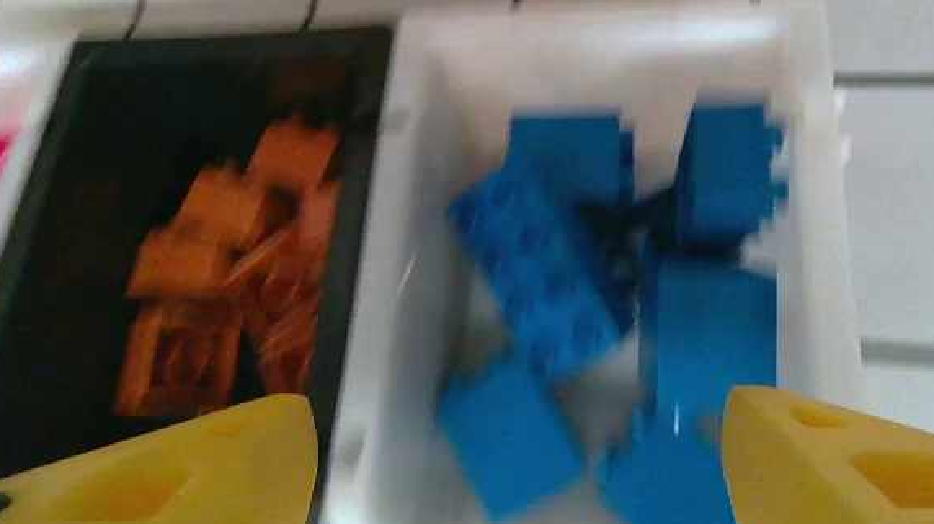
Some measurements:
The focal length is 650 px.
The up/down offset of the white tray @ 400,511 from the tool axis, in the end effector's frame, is 80 millimetres down.
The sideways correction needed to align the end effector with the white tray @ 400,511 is 29 millimetres to the left.
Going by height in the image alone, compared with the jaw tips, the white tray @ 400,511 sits lower.
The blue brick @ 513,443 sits 105 millimetres from the gripper's fingertips.
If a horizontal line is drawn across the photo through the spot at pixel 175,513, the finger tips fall above it.
